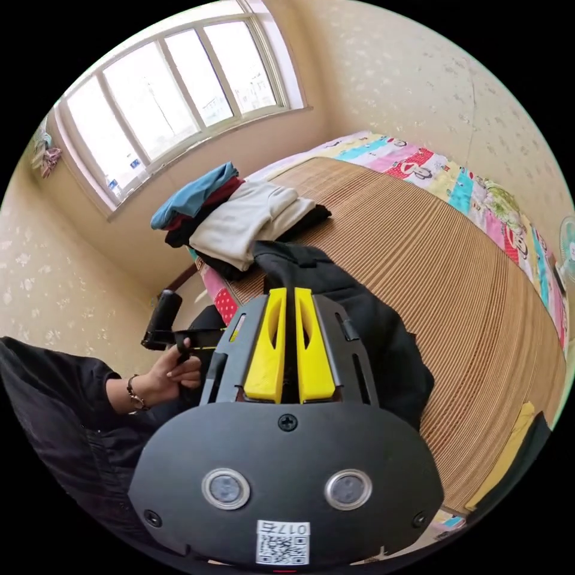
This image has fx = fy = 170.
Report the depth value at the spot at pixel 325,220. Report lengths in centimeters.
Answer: That's 41.7 cm.
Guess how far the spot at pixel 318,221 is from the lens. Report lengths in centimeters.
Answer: That's 41.5 cm.
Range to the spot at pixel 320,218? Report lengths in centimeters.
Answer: It's roughly 40.7 cm from the lens.
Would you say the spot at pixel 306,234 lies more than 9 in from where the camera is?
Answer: Yes
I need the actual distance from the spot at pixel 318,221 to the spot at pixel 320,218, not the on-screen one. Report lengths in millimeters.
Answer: That's roughly 10 mm.
